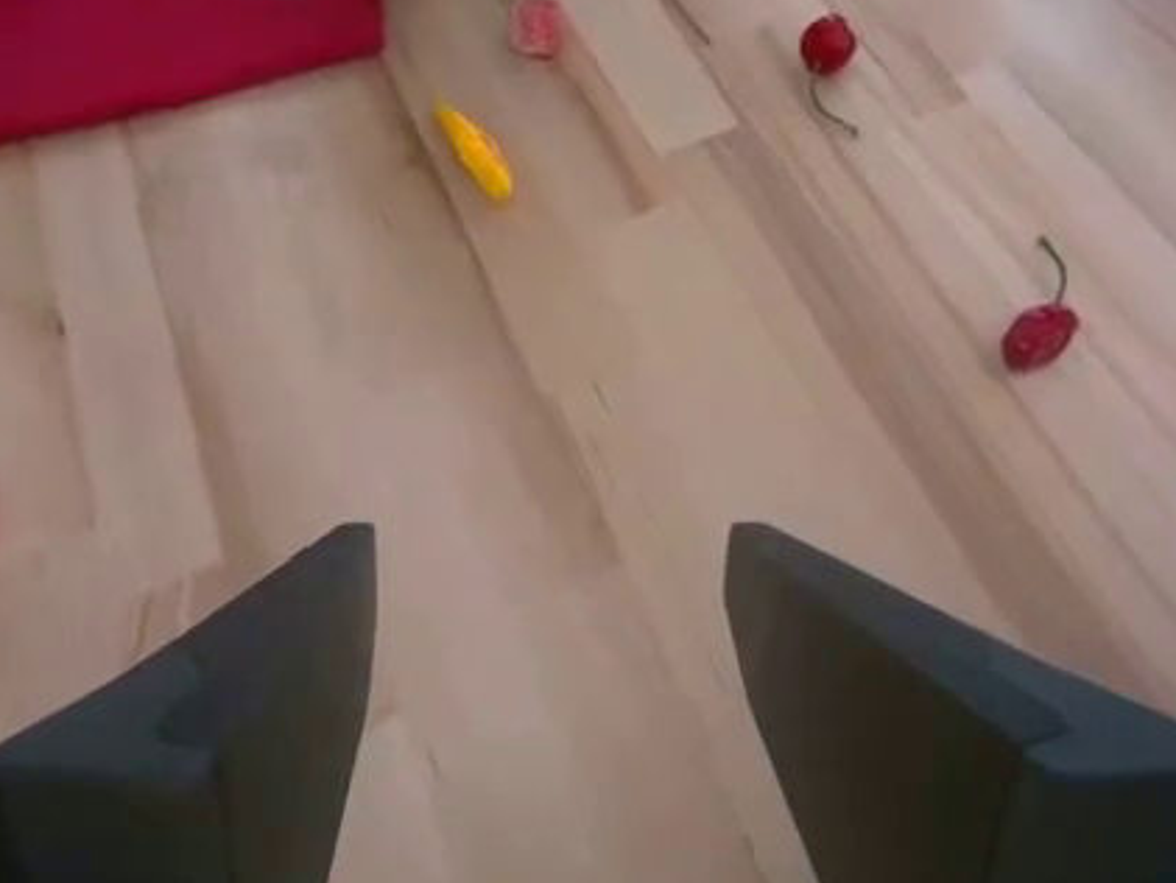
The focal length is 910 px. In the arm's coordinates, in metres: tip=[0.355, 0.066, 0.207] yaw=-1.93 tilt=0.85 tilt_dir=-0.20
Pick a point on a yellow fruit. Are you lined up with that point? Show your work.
Yellow fruit: at (476, 152)
Spot straight below the gripper: (626, 749)
Gap right in the image ≈ -0.050 m
Gap up in the image ≈ 0.253 m
Image right, in the arm's axes = (cos(yaw), sin(yaw)) = (cos(-1.93), sin(-1.93)) = (-0.352, -0.936)
Image up, in the arm's axes = (-sin(yaw), cos(yaw)) = (0.936, -0.352)
Move = gap right · image right + gap up · image up = -0.050 · (-0.352, -0.936) + 0.253 · (0.936, -0.352) = (0.254, -0.042) m
Goal = tip + move = (0.355, 0.066) + (0.254, -0.042) = (0.609, 0.024) m
Distance to move = √(0.254² + (-0.042)²) = 0.257 m
Lined up (within 0.02 m)? 0.257 ≥ 0.02, so no
